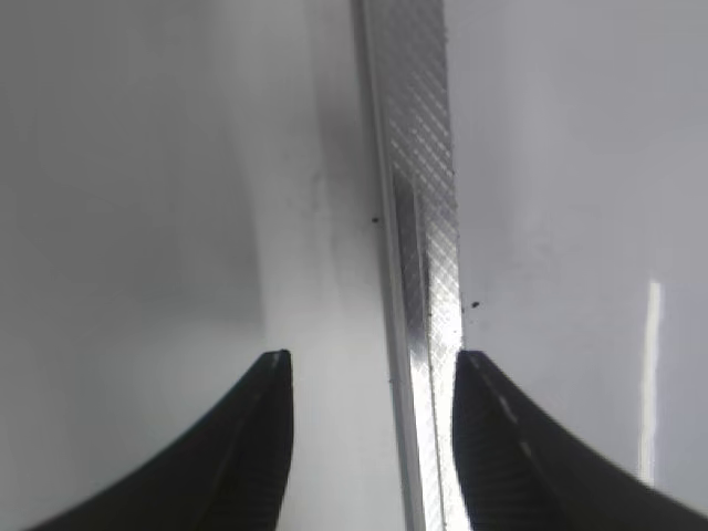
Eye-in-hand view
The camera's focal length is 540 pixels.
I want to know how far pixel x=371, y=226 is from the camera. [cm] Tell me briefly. Approximately 13.9 centimeters.
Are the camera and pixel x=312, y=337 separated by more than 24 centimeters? No
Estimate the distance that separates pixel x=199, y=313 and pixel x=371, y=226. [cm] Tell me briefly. Around 4.9 centimeters.
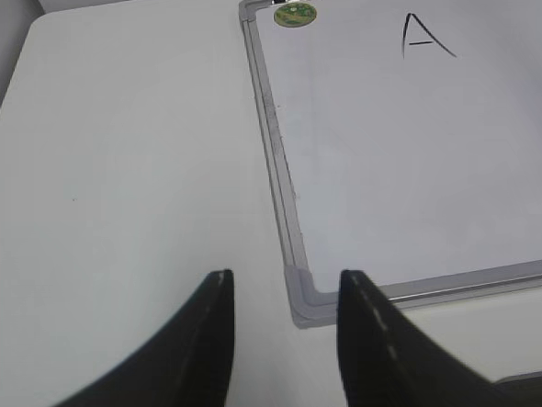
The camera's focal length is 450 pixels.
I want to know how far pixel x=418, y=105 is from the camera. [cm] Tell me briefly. Approximately 46.1 centimeters.
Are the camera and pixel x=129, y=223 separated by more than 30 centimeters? Yes
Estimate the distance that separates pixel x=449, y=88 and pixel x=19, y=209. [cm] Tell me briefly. Around 44.5 centimeters.
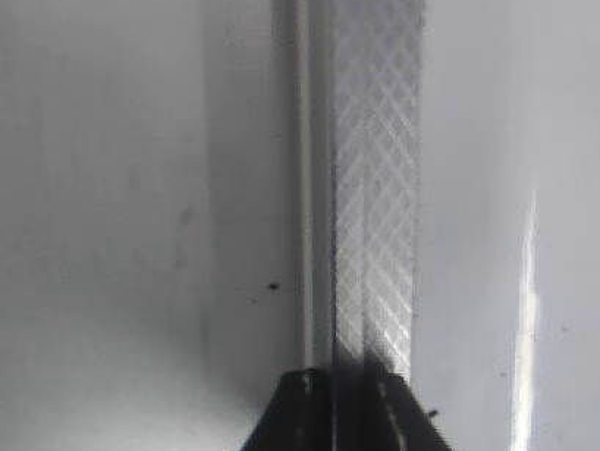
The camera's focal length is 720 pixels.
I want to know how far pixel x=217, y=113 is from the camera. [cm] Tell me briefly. Approximately 10.8 centimeters.
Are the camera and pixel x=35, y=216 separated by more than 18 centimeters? No
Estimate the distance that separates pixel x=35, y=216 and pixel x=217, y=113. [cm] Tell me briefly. Around 3.0 centimeters.
